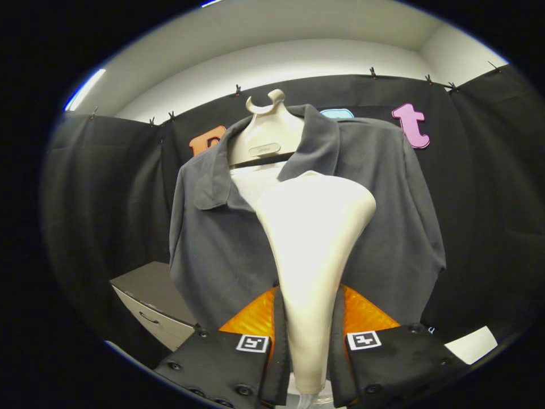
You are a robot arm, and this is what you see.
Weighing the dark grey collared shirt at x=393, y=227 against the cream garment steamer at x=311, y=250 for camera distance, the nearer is the cream garment steamer.
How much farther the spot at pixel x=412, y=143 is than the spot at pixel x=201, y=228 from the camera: 39 cm.
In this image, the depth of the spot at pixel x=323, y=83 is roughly 82 cm.
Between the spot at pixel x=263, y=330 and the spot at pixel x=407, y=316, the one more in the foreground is the spot at pixel x=263, y=330.
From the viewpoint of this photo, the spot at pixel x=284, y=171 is 26 cm away.
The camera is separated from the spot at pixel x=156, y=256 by 113 cm.
